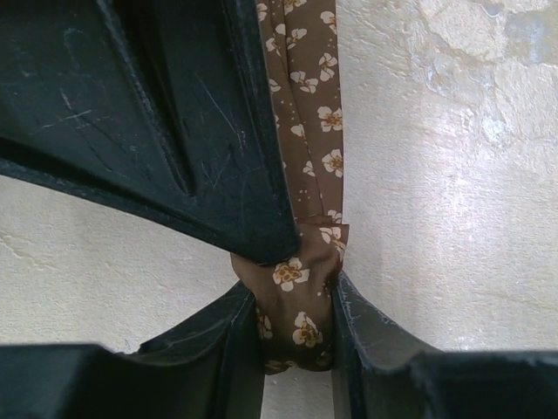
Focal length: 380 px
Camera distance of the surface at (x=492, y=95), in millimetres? ~151mm
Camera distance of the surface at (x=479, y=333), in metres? ~0.142m
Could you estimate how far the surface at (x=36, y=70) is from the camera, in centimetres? ~7.5cm
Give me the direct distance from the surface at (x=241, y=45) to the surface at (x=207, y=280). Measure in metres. ~0.108m
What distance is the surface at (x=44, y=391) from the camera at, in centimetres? ~3.3cm
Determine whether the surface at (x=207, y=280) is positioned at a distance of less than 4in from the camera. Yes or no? no
